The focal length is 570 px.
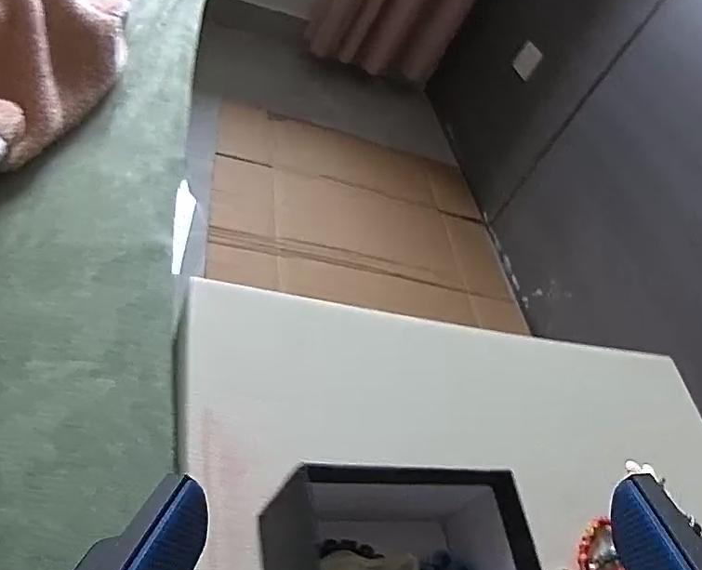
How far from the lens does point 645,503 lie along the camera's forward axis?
91 mm

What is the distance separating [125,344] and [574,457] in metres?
0.289

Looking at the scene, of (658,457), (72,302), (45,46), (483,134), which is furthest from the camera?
(483,134)

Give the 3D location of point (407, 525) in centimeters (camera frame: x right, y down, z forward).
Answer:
(2.6, 11.8, 26.2)

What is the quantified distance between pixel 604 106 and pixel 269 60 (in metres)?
0.944

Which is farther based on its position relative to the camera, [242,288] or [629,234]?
[629,234]

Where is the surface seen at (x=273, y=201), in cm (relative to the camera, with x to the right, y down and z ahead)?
(-15.7, -16.9, 114.4)

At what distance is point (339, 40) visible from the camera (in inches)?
62.24

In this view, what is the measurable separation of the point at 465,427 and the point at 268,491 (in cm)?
13.6

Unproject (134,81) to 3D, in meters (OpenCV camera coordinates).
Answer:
(-0.184, -0.172, 0.437)

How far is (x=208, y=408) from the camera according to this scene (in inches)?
10.64

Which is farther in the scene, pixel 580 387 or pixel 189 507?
pixel 580 387

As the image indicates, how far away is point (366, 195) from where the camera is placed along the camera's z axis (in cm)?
129.8

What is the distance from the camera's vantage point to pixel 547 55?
129.9cm

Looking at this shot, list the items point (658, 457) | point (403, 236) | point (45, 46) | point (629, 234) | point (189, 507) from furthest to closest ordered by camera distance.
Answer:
1. point (403, 236)
2. point (629, 234)
3. point (658, 457)
4. point (45, 46)
5. point (189, 507)

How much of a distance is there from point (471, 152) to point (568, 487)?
1324mm

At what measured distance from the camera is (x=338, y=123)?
1.481 m

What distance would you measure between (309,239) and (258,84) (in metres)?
0.588

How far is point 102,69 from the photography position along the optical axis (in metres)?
0.382

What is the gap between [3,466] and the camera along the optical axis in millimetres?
204

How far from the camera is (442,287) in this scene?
1174 millimetres

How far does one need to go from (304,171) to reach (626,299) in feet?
2.399
